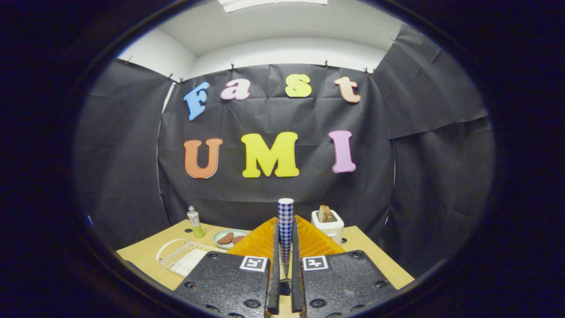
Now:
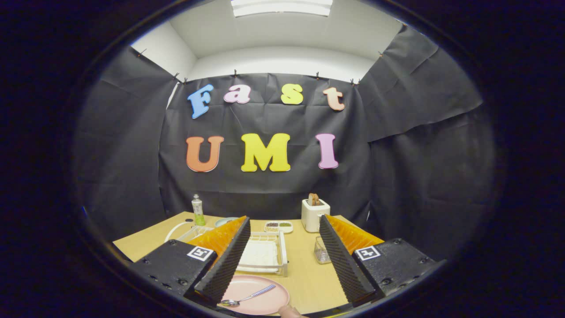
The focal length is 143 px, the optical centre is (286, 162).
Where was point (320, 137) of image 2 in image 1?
[333, 134]
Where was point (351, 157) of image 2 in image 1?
[370, 158]
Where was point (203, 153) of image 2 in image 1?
[201, 157]
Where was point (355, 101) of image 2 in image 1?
[372, 92]
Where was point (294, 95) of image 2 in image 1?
[301, 86]
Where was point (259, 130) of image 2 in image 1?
[261, 129]
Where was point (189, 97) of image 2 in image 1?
[185, 97]
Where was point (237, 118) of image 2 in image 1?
[236, 117]
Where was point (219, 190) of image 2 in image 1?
[221, 198]
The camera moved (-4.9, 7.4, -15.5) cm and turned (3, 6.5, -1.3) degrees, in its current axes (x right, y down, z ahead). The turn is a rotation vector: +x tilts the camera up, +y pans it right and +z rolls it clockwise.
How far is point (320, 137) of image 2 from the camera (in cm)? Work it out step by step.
In image 1: (333, 134)
Lens distortion: too large to triangulate
Estimated depth ≈ 107.4 cm
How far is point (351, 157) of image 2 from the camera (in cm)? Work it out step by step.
In image 1: (370, 158)
Lens distortion: too large to triangulate
Estimated depth ≈ 109.2 cm
